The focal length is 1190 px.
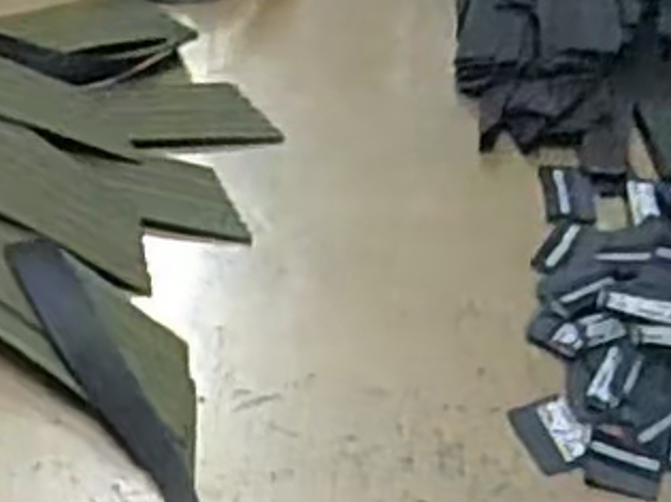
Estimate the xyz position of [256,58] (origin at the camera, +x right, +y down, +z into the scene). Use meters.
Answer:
(-0.033, -0.078, 0.486)

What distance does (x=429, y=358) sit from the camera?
41.4 centimetres

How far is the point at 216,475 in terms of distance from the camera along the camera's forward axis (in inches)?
14.86

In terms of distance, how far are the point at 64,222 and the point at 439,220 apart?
0.449 ft

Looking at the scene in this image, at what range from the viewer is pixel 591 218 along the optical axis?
1.487 feet

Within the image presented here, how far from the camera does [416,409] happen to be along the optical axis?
40.2cm

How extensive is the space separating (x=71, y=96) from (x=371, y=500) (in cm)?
19.1

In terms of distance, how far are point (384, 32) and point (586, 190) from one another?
0.105 meters

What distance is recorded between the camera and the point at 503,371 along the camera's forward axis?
0.413 meters

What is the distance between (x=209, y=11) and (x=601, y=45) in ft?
0.510

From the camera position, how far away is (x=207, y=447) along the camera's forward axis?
382 mm

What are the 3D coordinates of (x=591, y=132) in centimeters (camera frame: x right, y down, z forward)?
(9.3, -4.4, 47.3)

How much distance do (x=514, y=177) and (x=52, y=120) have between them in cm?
17.4

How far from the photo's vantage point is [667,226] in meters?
0.448

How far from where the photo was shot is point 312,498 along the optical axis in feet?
1.241

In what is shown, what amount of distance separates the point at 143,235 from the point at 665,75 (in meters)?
0.213

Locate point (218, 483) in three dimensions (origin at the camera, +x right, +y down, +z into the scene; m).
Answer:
(-0.038, 0.075, 0.376)

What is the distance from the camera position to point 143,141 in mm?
445
